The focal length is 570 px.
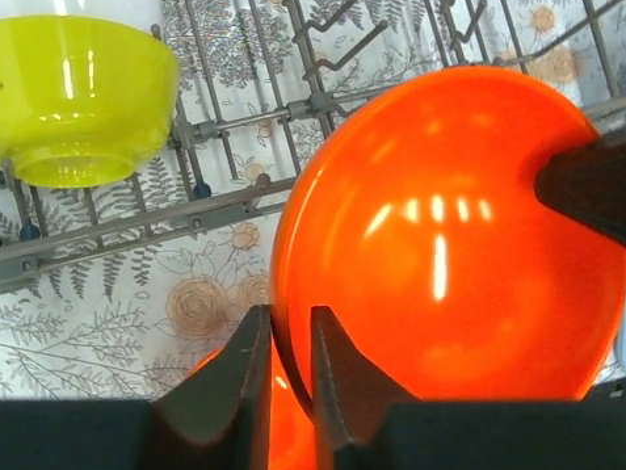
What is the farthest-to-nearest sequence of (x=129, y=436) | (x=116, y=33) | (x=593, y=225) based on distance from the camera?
(x=116, y=33)
(x=593, y=225)
(x=129, y=436)

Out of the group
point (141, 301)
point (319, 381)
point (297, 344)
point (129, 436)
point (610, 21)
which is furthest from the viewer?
point (610, 21)

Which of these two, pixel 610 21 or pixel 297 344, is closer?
pixel 297 344

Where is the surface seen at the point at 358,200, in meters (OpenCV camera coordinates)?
(0.013, -0.010, 0.167)

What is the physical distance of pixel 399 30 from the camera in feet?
1.367

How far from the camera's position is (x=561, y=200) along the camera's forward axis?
6.68 inches

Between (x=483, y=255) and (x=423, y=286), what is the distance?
0.075 feet

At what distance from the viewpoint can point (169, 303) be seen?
36.7 centimetres

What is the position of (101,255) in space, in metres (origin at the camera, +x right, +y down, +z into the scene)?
(-0.135, 0.013, 0.358)

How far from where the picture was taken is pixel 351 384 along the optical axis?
3.55 inches

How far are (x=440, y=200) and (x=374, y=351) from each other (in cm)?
5.2

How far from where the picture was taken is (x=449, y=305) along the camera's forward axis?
18.4 cm

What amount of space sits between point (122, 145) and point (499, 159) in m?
0.172

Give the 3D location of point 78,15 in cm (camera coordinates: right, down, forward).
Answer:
(-10.8, -10.1, 25.6)

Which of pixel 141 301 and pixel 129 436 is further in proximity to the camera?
pixel 141 301

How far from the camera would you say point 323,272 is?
6.34 inches

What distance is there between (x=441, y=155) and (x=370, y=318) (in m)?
0.054

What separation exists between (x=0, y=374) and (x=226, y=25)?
0.272 m

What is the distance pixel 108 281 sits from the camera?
36.1 centimetres

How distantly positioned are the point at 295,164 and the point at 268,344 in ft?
0.931

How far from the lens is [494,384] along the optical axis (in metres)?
0.181

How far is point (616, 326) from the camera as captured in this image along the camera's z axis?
17.3cm

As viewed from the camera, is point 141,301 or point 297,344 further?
point 141,301
